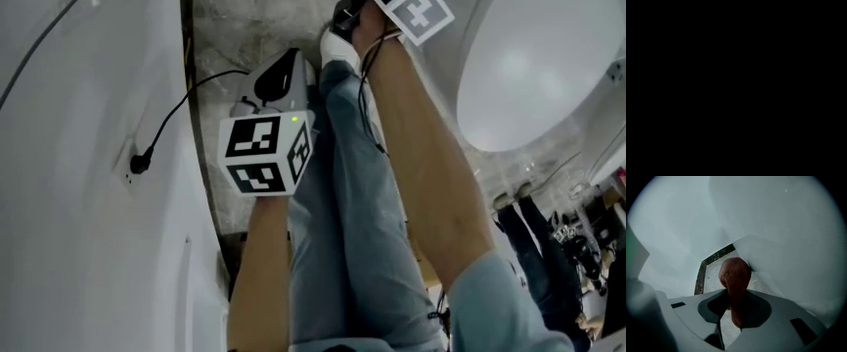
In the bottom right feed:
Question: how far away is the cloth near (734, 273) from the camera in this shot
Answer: 3.5 in.

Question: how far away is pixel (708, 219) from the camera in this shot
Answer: 13.8 in.

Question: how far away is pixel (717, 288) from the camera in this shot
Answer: 14.5 in.

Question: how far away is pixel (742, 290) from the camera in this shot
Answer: 3.4 in.

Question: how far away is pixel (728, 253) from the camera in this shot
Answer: 25.0 in.

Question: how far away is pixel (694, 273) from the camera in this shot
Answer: 16.8 in.

